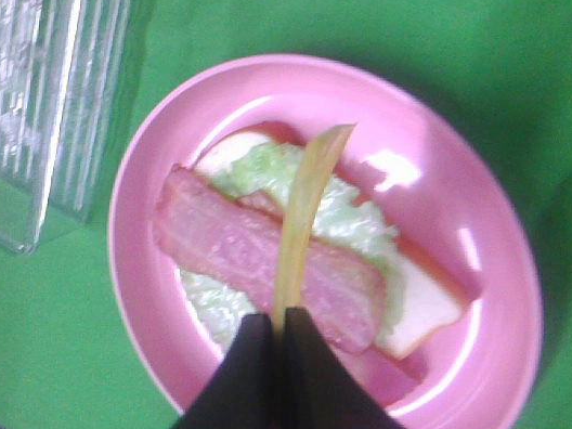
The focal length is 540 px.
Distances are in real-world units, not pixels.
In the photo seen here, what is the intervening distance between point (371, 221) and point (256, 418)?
16.2cm

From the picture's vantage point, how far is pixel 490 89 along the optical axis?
229 millimetres

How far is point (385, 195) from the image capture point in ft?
0.821

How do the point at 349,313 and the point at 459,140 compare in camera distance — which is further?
the point at 349,313

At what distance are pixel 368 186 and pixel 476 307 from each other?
0.070 metres

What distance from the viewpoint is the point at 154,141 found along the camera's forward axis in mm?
274

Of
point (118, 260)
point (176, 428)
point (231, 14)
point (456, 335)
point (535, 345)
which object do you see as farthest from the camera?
point (118, 260)

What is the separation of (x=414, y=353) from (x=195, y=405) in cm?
19.5

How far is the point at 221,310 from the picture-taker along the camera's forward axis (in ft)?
0.897

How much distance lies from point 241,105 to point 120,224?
92mm

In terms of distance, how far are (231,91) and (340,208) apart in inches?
3.13

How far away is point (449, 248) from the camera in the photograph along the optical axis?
24.2 cm

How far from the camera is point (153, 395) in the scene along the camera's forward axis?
34.7 centimetres

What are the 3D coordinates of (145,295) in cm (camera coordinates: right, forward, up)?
(-7.8, 30.0, -4.5)

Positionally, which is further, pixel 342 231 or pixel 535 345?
pixel 342 231

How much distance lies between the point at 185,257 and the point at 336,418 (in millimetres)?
206

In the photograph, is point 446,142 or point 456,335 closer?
point 446,142

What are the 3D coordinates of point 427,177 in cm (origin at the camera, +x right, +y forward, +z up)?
(6.2, 24.1, 1.6)

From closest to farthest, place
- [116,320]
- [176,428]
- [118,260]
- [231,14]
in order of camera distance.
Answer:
[176,428]
[231,14]
[118,260]
[116,320]

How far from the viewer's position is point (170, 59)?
29.0 centimetres

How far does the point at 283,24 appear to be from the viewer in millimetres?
261

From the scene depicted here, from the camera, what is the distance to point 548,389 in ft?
0.790

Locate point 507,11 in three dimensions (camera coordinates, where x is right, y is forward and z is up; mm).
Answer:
(89, 222, 82)
